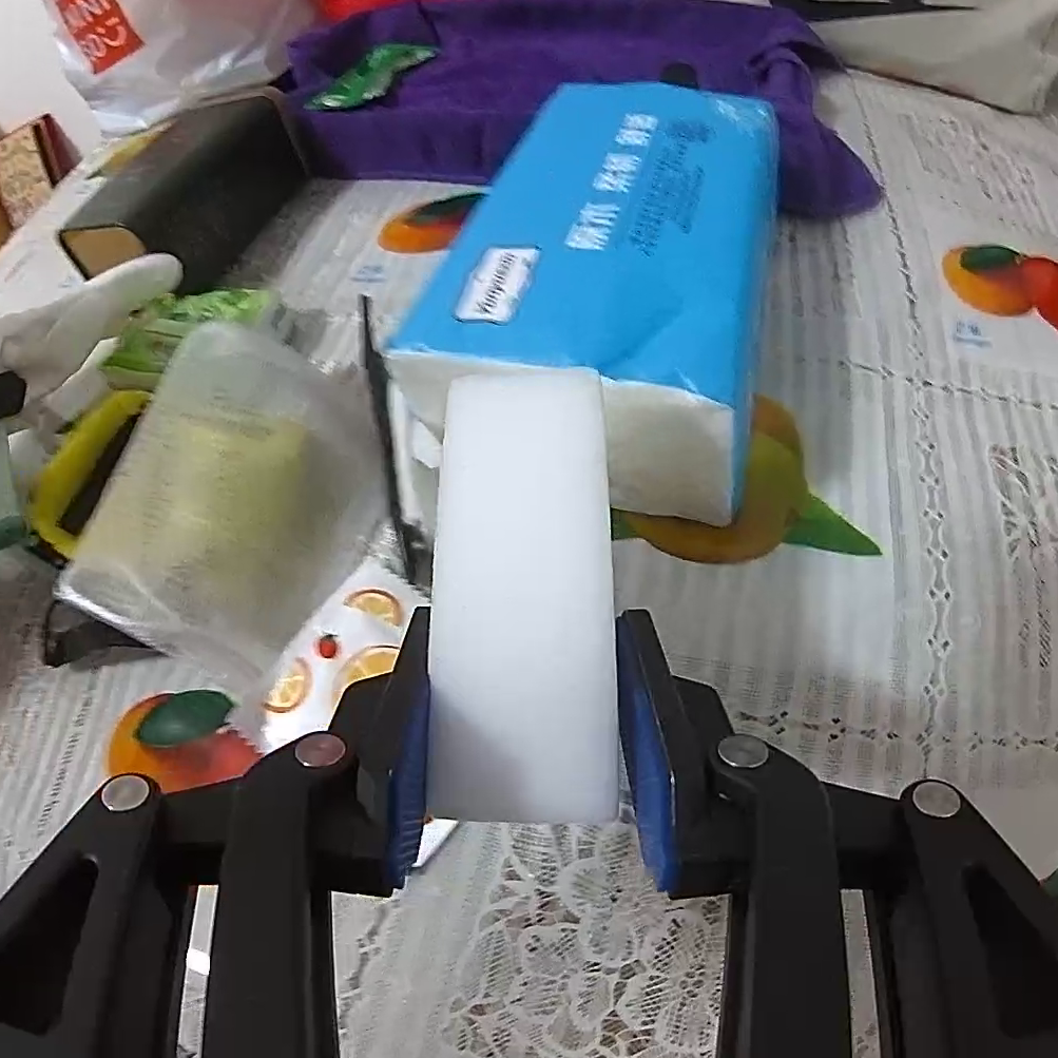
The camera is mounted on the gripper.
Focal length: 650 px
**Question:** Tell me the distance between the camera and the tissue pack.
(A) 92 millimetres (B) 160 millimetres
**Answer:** (B) 160 millimetres

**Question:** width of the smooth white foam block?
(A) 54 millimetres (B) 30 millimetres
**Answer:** (B) 30 millimetres

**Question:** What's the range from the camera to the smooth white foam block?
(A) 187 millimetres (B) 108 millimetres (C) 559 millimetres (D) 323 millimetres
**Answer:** (B) 108 millimetres

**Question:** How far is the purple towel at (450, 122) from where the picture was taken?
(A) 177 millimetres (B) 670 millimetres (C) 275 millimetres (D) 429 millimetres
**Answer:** (C) 275 millimetres

